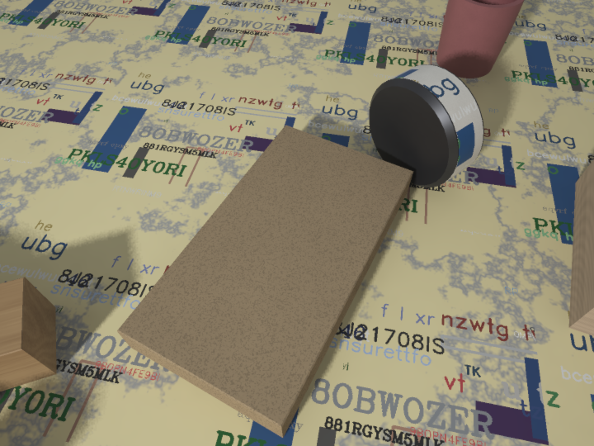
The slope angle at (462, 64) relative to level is 85°.
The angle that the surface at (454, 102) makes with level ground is 29°.
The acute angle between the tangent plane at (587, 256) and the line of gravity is 0°.
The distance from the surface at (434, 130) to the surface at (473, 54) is 16.7cm.
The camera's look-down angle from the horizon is 54°.
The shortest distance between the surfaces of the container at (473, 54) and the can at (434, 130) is 10.6cm.
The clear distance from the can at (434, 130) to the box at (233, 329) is 0.5cm.
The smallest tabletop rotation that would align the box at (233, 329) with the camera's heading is 28°.
